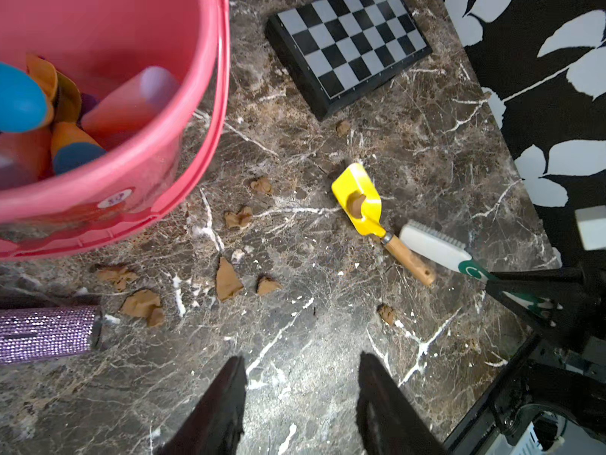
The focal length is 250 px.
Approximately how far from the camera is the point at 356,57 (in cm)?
38.0

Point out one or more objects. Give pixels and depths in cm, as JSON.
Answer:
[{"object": "purple glittery tube", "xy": [16, 339], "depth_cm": 18.4}]

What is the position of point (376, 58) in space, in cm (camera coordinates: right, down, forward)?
(11.5, -24.9, 39.7)

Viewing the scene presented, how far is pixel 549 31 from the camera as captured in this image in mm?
493

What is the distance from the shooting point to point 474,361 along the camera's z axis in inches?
16.13

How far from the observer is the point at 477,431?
1.270 feet

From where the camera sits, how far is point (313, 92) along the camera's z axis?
0.34 metres

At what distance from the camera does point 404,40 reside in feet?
1.42

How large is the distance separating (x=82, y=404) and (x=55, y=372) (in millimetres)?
34

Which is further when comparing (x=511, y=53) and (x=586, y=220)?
(x=511, y=53)

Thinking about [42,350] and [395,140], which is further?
[395,140]

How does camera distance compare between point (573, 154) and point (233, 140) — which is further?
point (573, 154)

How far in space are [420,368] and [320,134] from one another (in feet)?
1.12

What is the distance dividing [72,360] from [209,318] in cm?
11.6

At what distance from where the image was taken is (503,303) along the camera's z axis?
31.1 centimetres

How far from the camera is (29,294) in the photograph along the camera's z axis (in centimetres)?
21.7

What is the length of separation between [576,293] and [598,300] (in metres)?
0.02

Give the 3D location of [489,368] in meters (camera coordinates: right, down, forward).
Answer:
(0.300, 0.212, 0.421)
